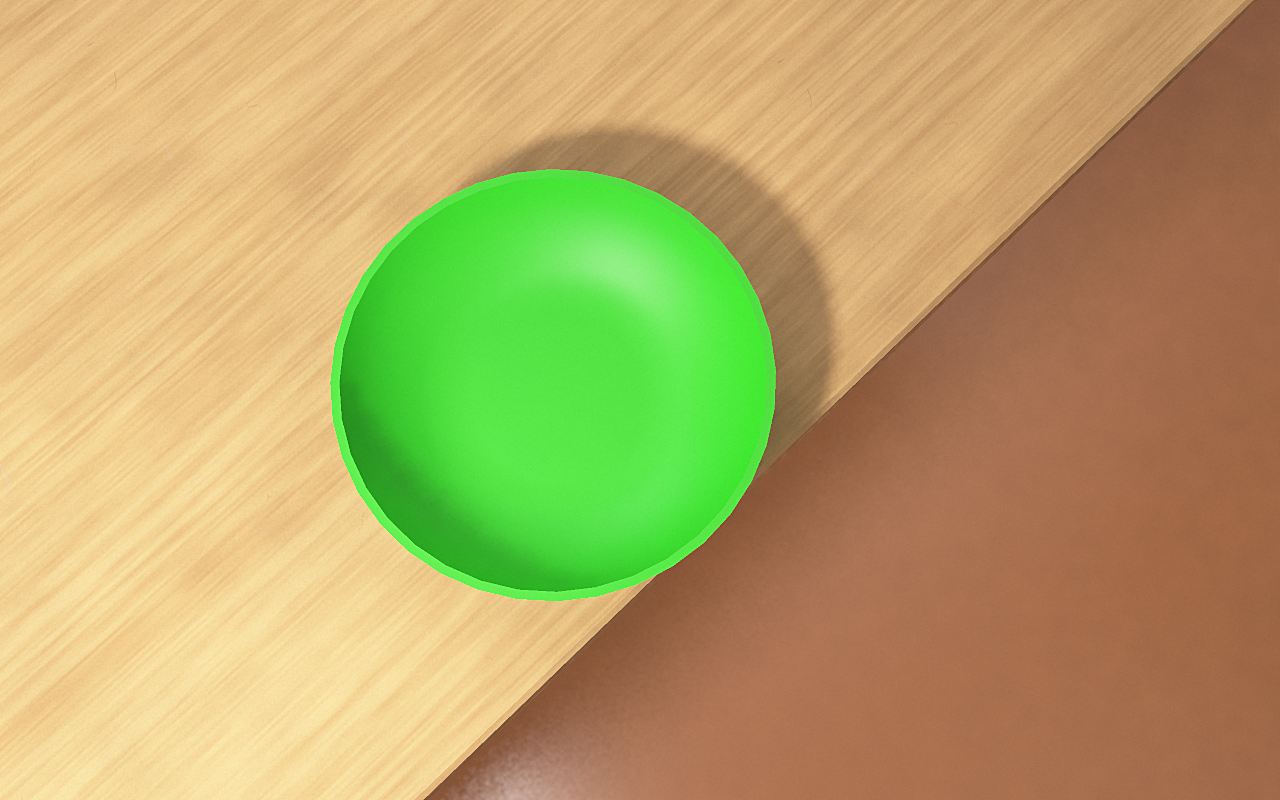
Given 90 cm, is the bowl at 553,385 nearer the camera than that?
Yes.
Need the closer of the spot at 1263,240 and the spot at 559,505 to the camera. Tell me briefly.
The spot at 559,505, it seems.
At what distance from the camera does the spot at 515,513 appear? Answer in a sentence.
I'd say 43.3 cm.
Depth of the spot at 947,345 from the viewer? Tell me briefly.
About 131.9 cm from the camera.
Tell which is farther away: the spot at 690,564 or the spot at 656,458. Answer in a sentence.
The spot at 690,564 is farther.
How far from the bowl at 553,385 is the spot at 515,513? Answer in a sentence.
It's about 4.7 cm.
